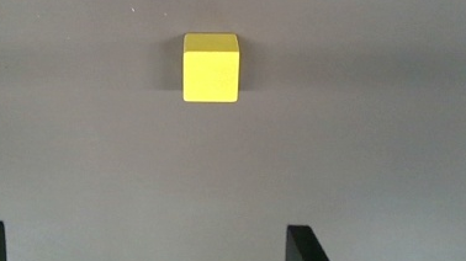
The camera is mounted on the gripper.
Q: What's the depth of the yellow block in this frame?
A: 0.415m
Q: Not the length, the width: how wide is the yellow block?
A: 0.047m
